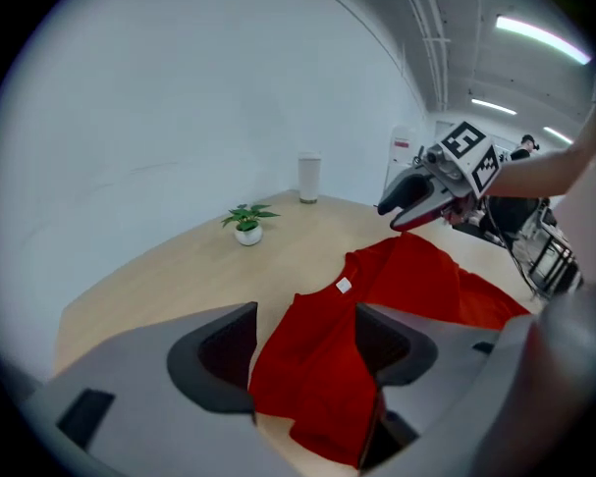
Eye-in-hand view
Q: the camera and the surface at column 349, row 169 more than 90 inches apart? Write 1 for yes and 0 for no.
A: 0
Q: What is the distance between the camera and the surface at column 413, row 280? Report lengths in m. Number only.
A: 0.22
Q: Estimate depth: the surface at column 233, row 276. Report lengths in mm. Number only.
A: 261
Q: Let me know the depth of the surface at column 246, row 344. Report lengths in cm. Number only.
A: 7
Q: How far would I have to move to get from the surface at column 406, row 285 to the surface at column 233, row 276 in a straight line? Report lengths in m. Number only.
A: 0.31
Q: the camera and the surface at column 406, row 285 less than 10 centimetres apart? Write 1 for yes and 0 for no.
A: 0
